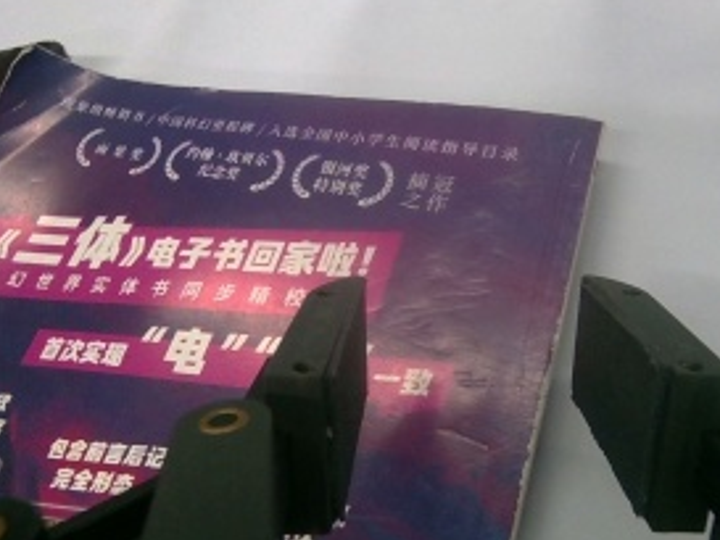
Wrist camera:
As for pixel <267, 246> and pixel <544, 378>, the farther away is pixel <267, 246>.
As for pixel <565, 359> and pixel <27, 146>, the farther away is pixel <27, 146>.
From the viewpoint of this photo, pixel <367, 264> is 13.8cm away.
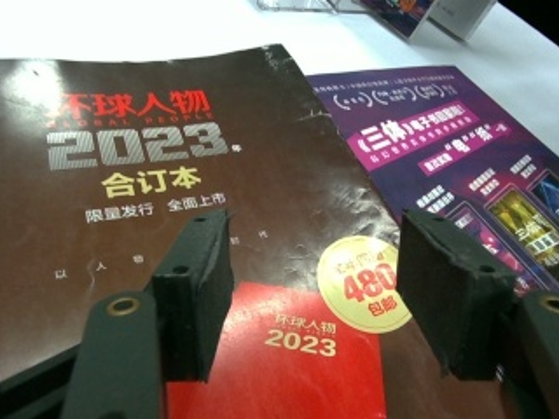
As for pixel <365, 178> and pixel <48, 278>, the farther away is pixel <365, 178>.
As for pixel <393, 233> and pixel <554, 250>, the farther away is pixel <554, 250>.
From the viewpoint of this photo, pixel <196, 110> is 20.2cm away.
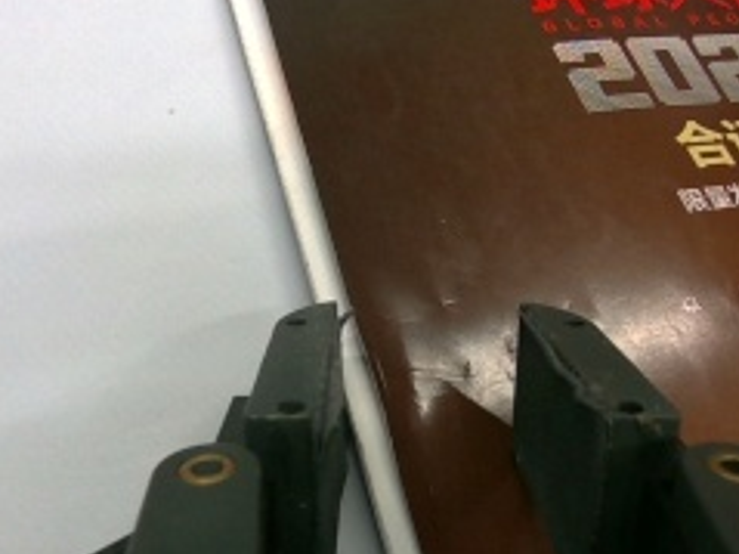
As for pixel <502, 7> and pixel <41, 168>, the farther away is pixel <502, 7>.
As for pixel <35, 471> and pixel <35, 215>, the farther away is pixel <35, 215>.
From the viewpoint of this photo, pixel <669, 332> is 11.2cm away.
